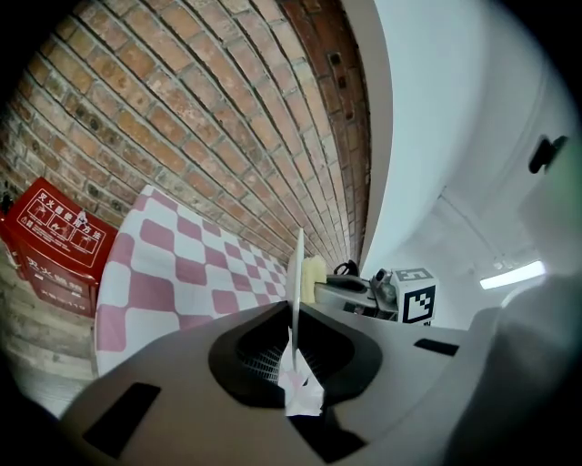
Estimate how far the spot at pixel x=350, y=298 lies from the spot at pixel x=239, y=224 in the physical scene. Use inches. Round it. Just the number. 19
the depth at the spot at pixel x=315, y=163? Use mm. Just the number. 475
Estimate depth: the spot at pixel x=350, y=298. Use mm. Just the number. 178
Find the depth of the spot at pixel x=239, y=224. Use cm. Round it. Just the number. 54
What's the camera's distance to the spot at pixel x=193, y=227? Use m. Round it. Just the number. 0.37
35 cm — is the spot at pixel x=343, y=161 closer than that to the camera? No
